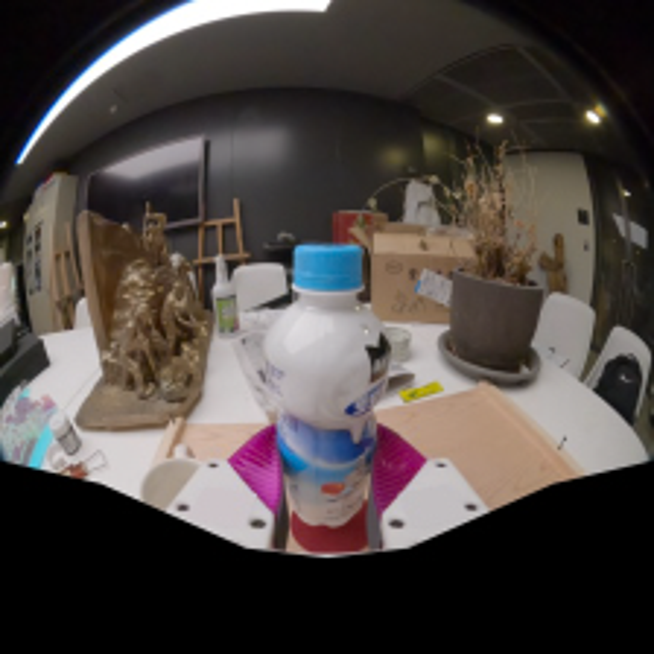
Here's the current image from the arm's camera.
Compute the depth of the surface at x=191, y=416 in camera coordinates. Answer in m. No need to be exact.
0.37 meters
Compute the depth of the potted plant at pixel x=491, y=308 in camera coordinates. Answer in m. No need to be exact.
0.41 meters
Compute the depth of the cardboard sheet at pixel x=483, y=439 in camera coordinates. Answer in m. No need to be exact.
0.30 meters
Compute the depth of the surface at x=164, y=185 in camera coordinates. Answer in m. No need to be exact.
1.71 meters
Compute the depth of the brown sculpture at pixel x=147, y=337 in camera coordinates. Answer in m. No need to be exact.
0.36 meters
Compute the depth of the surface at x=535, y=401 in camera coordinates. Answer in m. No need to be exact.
0.35 meters
